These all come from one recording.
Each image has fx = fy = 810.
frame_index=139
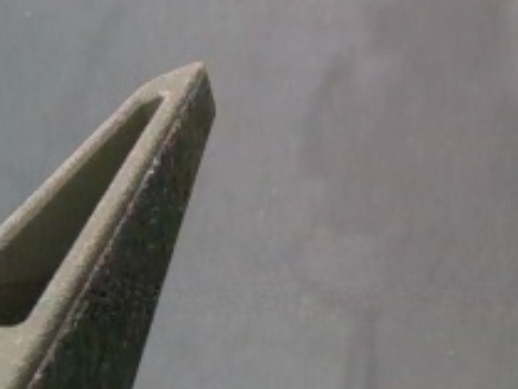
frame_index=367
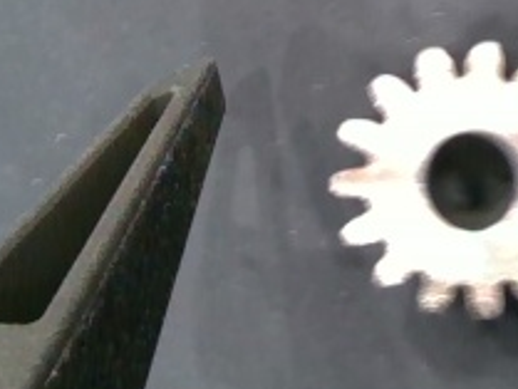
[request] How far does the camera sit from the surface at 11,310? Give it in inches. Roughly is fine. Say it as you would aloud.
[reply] Four inches.
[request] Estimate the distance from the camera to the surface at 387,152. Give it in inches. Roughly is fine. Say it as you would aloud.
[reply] Five inches.
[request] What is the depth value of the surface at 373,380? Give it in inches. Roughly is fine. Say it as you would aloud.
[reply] Six inches.
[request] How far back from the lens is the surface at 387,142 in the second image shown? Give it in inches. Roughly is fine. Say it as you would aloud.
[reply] Five inches.
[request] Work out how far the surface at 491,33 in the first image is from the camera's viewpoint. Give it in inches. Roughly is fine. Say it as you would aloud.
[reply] Thirteen inches.
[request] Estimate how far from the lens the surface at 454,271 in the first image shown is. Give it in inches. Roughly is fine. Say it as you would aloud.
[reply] Thirteen inches.
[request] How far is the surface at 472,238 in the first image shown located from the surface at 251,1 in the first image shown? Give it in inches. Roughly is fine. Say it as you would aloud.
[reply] Six inches.
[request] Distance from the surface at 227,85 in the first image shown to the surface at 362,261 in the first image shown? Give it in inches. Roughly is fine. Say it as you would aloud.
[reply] Four inches.
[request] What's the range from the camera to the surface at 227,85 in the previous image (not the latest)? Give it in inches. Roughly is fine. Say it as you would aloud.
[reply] Fourteen inches.
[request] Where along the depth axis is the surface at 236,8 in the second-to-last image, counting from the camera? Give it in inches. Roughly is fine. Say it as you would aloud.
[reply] Fifteen inches.
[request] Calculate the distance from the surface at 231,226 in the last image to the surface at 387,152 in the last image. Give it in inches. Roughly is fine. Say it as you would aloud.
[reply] Two inches.
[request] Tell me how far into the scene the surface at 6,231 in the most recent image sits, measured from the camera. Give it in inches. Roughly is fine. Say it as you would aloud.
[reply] Seven inches.
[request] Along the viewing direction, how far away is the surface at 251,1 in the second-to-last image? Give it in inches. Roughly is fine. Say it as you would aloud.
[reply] Fifteen inches.
